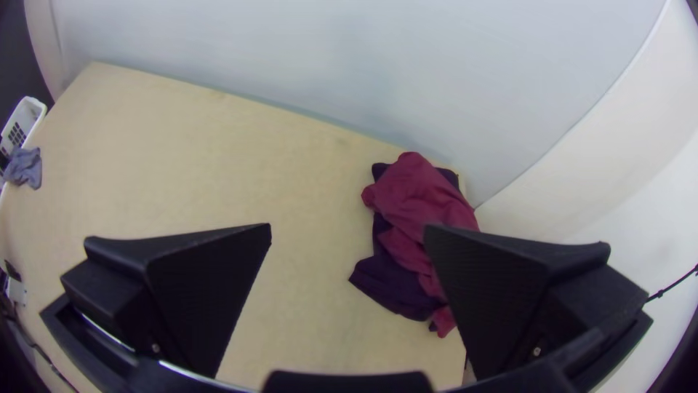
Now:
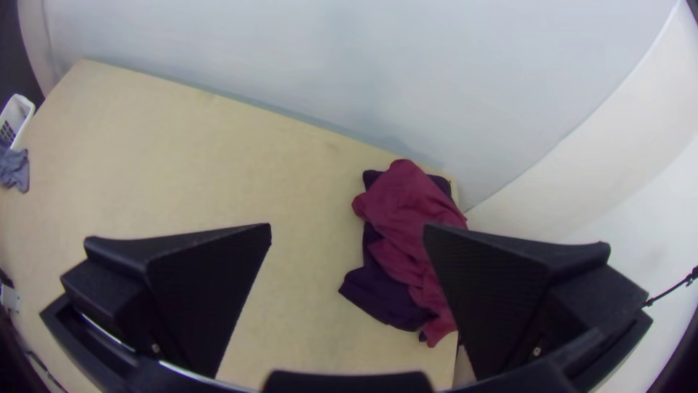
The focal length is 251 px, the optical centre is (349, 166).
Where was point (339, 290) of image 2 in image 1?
[350, 279]
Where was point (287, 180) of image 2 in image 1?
[298, 173]
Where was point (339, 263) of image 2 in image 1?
[350, 252]
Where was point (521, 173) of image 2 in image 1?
[528, 167]
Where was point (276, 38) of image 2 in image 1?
[285, 37]
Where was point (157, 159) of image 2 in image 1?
[170, 154]
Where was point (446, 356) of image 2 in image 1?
[457, 347]
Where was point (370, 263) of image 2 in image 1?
[380, 252]
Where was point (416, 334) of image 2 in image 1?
[426, 324]
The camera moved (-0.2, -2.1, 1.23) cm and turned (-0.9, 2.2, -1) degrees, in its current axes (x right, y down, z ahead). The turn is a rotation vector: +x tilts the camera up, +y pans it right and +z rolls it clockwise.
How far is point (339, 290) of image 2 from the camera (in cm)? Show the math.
Same point in image 1: (350, 279)
Lens distortion: too large to triangulate
Depth ≈ 35.4 cm
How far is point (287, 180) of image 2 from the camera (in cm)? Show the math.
Same point in image 1: (298, 173)
Lens distortion: small
Corrected for the turn = (298, 173) rotated by (0.9, -2.2, 1) degrees = (288, 168)
Parallax in y = 168 - 180 = -12 px
Pixels from centre = 168 - 166 = 2 px
Depth = (focal length · move down - pixels from centre · move ahead) / parallax = (251 · (-2.1) - 2 · 1.23) / (-12) = (-527.1 - 2.46) / (-12) = -529.56 / (-12) = 44.1 cm
